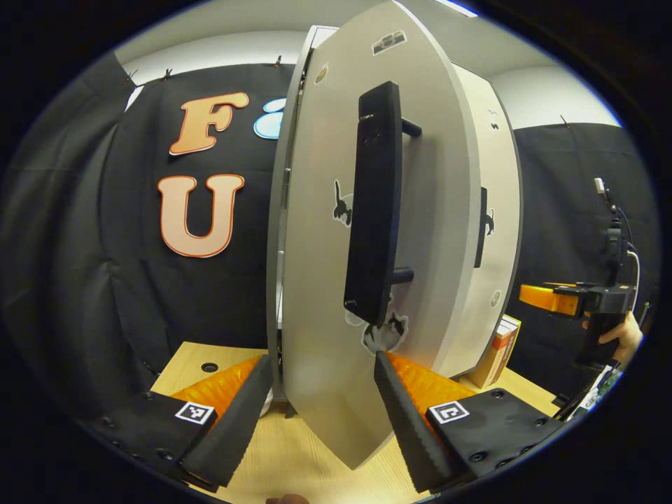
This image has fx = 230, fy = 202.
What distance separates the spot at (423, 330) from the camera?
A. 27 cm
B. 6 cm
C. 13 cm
C.

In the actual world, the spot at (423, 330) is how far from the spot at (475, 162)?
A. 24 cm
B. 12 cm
B.

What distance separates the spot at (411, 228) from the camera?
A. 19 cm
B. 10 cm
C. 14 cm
C.

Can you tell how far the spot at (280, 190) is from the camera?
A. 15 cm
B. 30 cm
B.

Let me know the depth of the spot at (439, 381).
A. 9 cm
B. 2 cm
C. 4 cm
A.

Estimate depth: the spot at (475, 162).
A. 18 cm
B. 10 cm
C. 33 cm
B.

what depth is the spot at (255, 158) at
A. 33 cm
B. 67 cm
B.

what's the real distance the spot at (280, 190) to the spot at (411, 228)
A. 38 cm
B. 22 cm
B.

